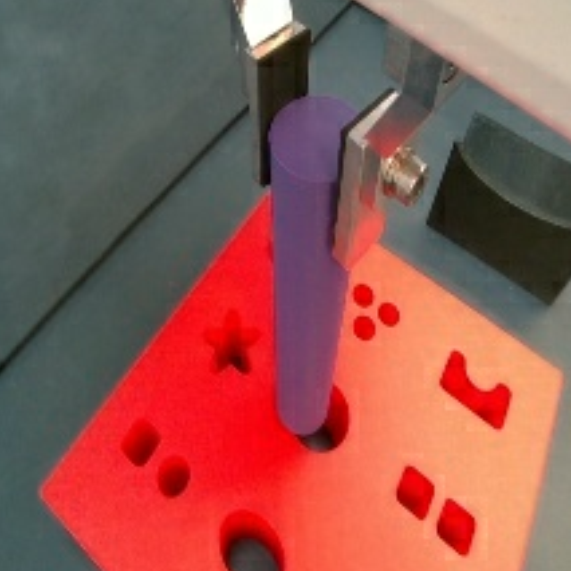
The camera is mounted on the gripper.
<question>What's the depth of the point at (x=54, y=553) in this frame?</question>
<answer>25.8cm.</answer>
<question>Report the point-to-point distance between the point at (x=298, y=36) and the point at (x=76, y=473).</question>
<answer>20.6cm.</answer>
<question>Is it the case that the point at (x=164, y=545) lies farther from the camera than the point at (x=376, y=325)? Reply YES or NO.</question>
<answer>NO.</answer>
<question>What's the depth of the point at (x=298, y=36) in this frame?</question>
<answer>13.9cm.</answer>
